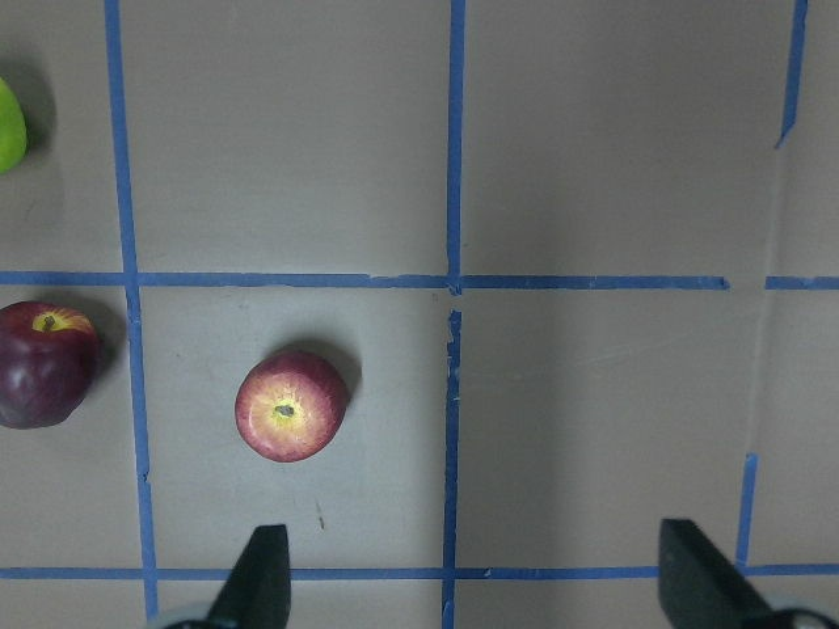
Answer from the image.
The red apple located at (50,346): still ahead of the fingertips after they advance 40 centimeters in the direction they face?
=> No
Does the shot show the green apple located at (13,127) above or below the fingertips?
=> Above
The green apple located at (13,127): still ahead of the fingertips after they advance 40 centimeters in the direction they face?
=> No
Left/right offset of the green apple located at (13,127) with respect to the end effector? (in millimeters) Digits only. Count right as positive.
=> -283
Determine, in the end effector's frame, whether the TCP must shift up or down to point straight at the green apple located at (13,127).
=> up
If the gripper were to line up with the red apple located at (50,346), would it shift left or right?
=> left
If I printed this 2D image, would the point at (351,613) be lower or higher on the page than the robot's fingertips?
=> Lower
